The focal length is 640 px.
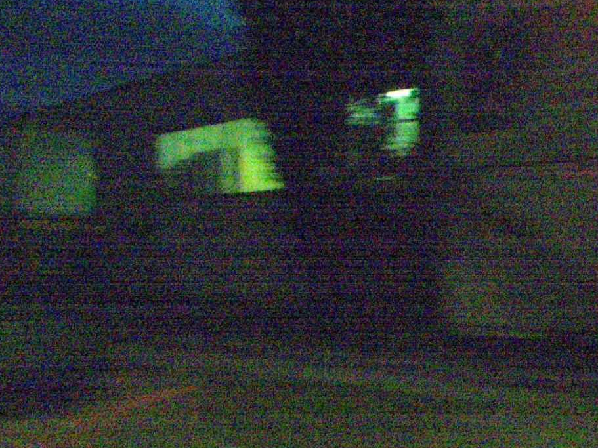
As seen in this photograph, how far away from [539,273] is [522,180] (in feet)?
6.16

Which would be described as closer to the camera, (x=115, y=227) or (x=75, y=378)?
(x=75, y=378)

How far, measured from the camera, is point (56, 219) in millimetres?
22237

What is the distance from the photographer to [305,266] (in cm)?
1687

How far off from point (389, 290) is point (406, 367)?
834cm

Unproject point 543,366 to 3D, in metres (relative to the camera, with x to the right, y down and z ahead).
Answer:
(3.27, 1.84, 8.22)

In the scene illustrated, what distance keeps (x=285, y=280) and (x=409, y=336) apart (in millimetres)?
8615

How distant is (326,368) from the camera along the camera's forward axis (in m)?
8.80

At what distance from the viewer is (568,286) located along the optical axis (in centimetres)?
794

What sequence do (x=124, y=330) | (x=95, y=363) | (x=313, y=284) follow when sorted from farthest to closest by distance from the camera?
(x=313, y=284), (x=124, y=330), (x=95, y=363)

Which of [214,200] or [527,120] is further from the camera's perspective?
[214,200]

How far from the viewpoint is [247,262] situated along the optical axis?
68.6ft

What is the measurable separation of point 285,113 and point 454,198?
25.4 ft

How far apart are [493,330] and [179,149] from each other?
16093 millimetres

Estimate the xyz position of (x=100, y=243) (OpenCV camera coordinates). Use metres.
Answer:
(-6.79, 0.66, 23.74)

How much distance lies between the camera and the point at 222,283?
71.1 feet

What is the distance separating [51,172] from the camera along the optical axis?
2206 cm

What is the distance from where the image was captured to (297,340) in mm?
11444

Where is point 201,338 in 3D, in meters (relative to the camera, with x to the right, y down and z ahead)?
(-1.74, 2.02, 12.05)

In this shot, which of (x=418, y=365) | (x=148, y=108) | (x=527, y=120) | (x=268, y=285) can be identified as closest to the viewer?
(x=418, y=365)

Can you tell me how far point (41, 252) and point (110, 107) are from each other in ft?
23.5

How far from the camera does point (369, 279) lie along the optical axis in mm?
17544

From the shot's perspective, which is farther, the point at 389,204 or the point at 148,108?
the point at 148,108
